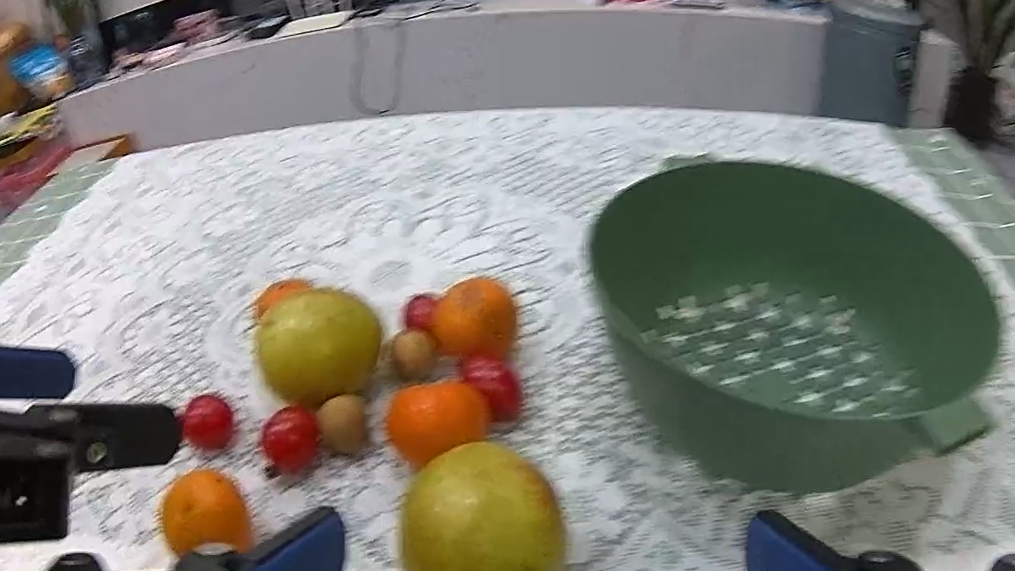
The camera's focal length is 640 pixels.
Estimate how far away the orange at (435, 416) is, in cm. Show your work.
Real span ≈ 4.6 cm
Edge pixels: (389, 437), (482, 396)
Apparent span = √((482 − 389)² + (437 − 396)²) = 102 px
Distance from the camera = focal length × real span / apparent span = 640 × 4.6 / 102 = 28.9 cm
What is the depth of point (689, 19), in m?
1.424
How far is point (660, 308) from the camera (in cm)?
35.6
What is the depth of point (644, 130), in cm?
57.2
